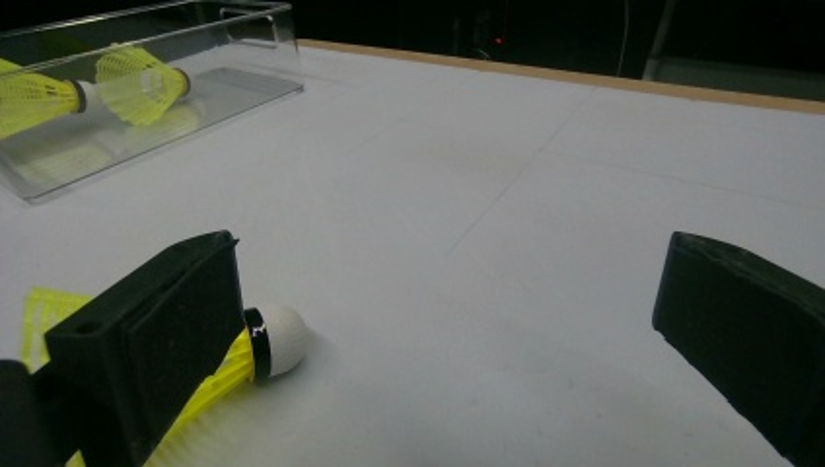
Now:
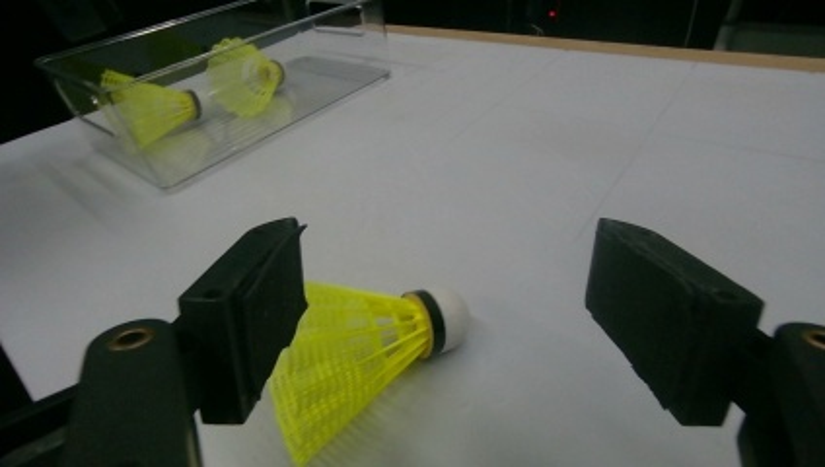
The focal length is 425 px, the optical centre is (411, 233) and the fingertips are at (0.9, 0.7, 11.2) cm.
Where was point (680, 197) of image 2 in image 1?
[556, 213]
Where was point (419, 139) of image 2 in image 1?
[316, 152]
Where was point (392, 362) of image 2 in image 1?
[207, 390]
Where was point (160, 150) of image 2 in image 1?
[33, 158]
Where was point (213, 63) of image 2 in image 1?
[104, 66]
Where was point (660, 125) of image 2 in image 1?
[552, 144]
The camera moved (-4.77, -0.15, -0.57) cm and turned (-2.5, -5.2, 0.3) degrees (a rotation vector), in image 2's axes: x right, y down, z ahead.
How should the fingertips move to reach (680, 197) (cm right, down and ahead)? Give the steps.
Same point in image 1: (556, 213)
Lens distortion: small
Corrected for the turn = (556, 213) rotated by (2.5, 5.2, -0.3) degrees = (601, 192)
Shift in x = 601 - 680 = -79 px
Pixels from centre = 601 - 411 = 190 px
Depth = (focal length * move right - pixels from centre * move ahead) / shift = (425 * (-4.77) - 190 * (-0.57)) / (-79) = (-2027.25 - (-108.3)) / (-79) = -1918.95 / (-79) = 24.3 cm
Right of the camera = (x - centre x) * depth / focal length = (680 - 411) * 24.3 / 425 = 15.4 cm
Down from the camera = (y - centre y) * depth / focal length = (197 - 233) * 24.3 / 425 = -2.1 cm
Offset = (right, down, depth) - fingertips = (15.4, -2.1, 24.3) - (0.9, 0.7, 11.2) = (14.5, -2.8, 13.1) cm
Between the fingers? no
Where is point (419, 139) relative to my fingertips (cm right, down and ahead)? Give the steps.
Same point in image 1: (316, 152)
Lens distortion: small
Corrected for the turn = (316, 152) rotated by (2.5, 5.2, -0.3) degrees = (355, 134)
Shift in x = 355 - 419 = -64 px
Pixels from centre = 355 - 411 = -56 px
Depth = (focal length * move right - pixels from centre * move ahead) / shift = (425 * (-4.77) - (-56) * (-0.57)) / (-64) = (-2027.25 - 31.92) / (-64) = -2059.17 / (-64) = 32.2 cm
Right of the camera = (x - centre x) * depth / focal length = (419 - 411) * 32.2 / 425 = 0.6 cm
Down from the camera = (y - centre y) * depth / focal length = (139 - 233) * 32.2 / 425 = -7.1 cm
Offset = (right, down, depth) - fingertips = (0.6, -7.1, 32.2) - (0.9, 0.7, 11.2) = (-0.3, -7.8, 21.0) cm
Between the fingers? no
